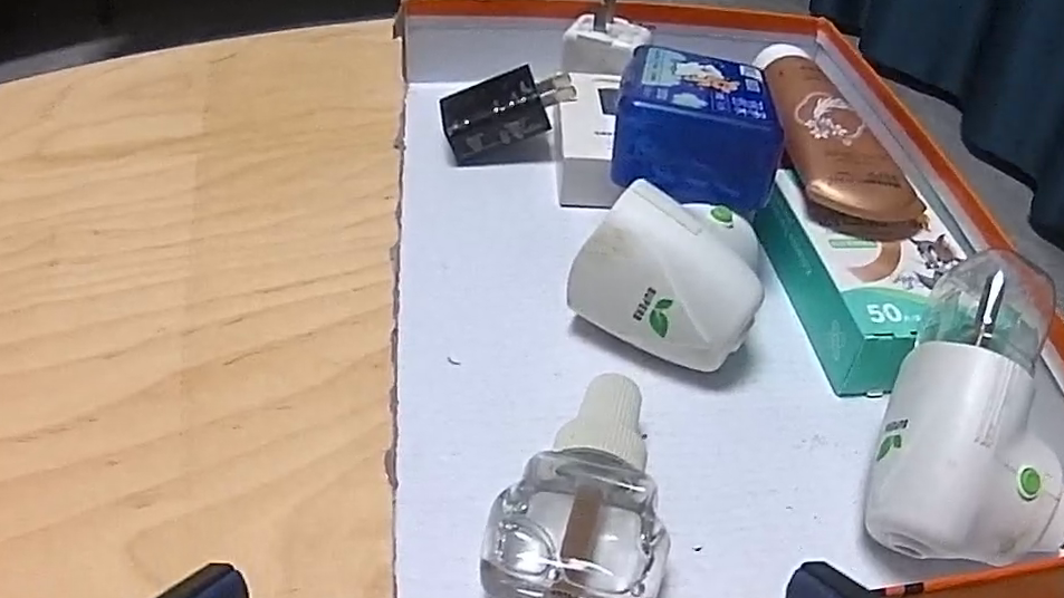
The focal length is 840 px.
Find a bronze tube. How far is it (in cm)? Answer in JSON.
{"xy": [841, 144], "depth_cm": 31.4}
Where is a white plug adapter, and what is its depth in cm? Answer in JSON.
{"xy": [592, 49], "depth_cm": 38.3}
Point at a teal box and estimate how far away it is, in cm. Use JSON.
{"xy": [852, 283], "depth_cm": 28.3}
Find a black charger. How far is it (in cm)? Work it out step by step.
Position in the image: (499, 119)
Opposite edges: (444, 137), (542, 95)
Apparent size = sqrt((542 - 444)^2 + (137 - 95)^2) = 107 px
Physical size: about 4.6 cm
Distance = focal length * physical size / apparent size = 840 * 4.6 / 107 = 36.1 cm
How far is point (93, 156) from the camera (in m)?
0.361
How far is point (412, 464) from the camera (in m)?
0.258
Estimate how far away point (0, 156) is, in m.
0.363
